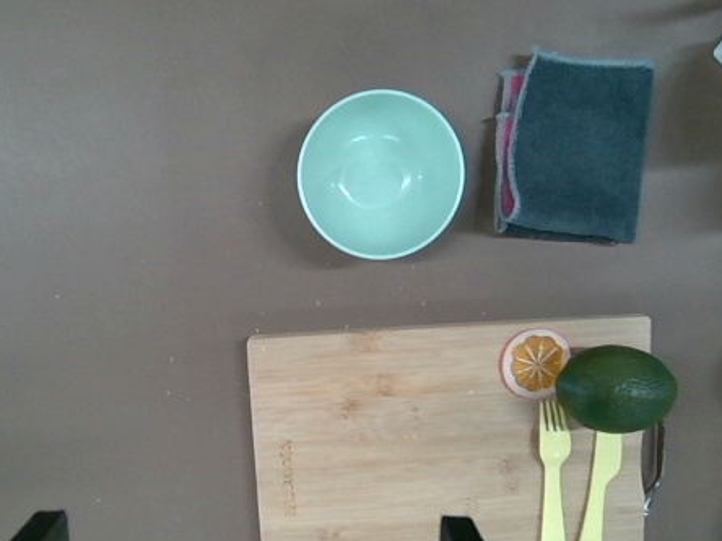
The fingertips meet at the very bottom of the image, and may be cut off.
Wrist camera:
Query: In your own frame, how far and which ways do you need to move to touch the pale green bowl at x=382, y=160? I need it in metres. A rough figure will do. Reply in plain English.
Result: The displacement from the fingertips to the pale green bowl at x=382, y=160 in the end-effector frame is 0.08 meters to the right, 0.13 meters up and 0.34 meters forward.
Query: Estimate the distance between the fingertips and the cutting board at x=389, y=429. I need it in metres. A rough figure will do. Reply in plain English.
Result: The cutting board at x=389, y=429 is located 0.37 meters from the end effector's fingertips.
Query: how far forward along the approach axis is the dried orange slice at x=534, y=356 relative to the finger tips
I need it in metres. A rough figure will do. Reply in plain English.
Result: Measured along the approach axis, the fingertips are short of the dried orange slice at x=534, y=356 by 0.34 meters.
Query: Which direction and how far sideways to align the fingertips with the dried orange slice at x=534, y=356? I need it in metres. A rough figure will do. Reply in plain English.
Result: Compared with the fingertips, the dried orange slice at x=534, y=356 sits off to the side by 0.20 meters to the right.
